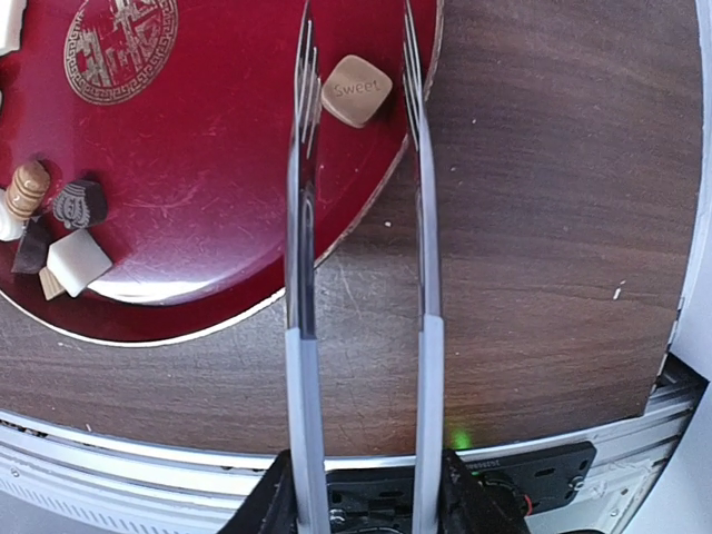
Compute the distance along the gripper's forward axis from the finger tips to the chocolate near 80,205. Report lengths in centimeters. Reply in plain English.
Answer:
Only counting the approach direction, the chocolate near 80,205 is forward of the fingertip plane by 8.0 cm.
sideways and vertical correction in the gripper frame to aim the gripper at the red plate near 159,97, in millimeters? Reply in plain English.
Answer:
Aligning the claw with the red plate near 159,97 in gripper coordinates takes 95 mm to the left and 99 mm up.
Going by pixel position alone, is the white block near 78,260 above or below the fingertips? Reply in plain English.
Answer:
The white block near 78,260 appears above the fingertips in the 2D image.
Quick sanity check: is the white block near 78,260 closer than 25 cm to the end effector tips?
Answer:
yes
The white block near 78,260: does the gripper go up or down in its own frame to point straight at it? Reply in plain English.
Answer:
To aim directly at the white block near 78,260, the end effector must shift, in its own frame, up.
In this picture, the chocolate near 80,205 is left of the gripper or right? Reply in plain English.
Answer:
Horizontally, the chocolate near 80,205 is offset from the gripper to the left.
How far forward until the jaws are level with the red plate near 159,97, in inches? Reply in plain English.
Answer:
To be level with the red plate near 159,97, the gripper must still advance 4.0 in.
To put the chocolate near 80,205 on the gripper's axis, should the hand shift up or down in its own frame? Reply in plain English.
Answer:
To aim directly at the chocolate near 80,205, the end effector must shift, in its own frame, up.
